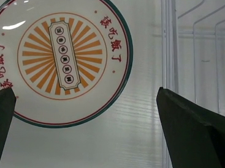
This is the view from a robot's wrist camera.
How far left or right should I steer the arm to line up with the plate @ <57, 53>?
left: 0.044 meters

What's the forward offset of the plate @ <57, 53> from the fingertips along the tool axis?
0.146 meters

